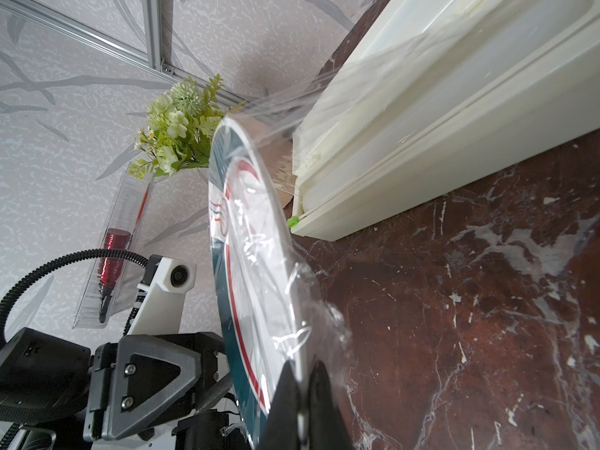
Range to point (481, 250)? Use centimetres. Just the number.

21

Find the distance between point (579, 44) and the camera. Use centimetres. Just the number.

12

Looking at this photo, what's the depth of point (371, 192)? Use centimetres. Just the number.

25

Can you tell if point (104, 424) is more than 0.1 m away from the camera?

Yes

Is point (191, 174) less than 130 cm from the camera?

Yes

